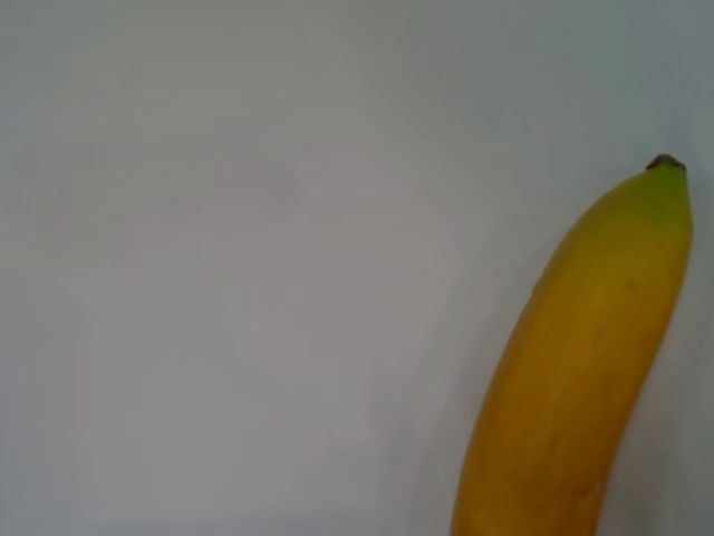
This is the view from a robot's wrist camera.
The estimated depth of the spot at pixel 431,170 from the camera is 25.6 cm.
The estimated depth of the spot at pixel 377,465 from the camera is 23.4 cm.
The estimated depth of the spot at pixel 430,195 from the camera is 25.4 cm.
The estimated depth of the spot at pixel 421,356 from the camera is 23.9 cm.
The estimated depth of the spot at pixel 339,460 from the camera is 23.9 cm.
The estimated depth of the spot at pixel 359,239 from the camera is 25.9 cm.
